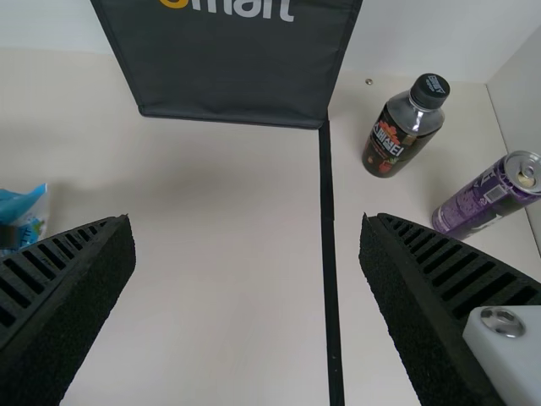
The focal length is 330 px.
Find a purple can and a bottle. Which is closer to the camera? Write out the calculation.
Purple can: pixel (508, 186), depth ≈ 35.0 cm
Bottle: pixel (412, 116), depth ≈ 40.1 cm
Compare the depths: 35.0 < 40.1
Closer: purple can
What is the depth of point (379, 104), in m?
0.578
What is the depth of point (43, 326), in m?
0.065
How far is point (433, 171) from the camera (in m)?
0.527
